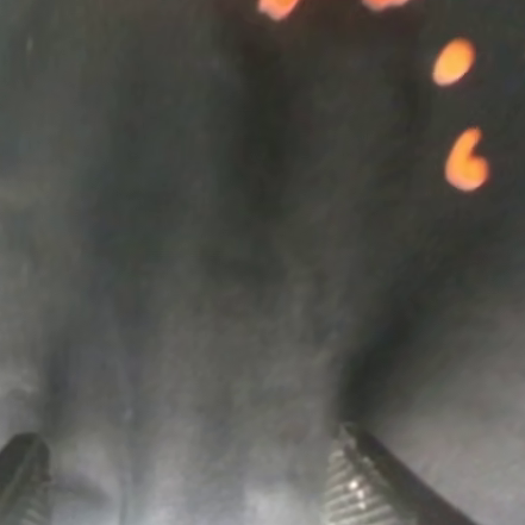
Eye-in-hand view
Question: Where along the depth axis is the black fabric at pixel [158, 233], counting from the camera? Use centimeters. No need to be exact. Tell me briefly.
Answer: Depth: 11 cm.

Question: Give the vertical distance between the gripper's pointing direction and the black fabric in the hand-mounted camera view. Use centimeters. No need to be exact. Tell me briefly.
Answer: 4 cm up relative to the gripper axis.

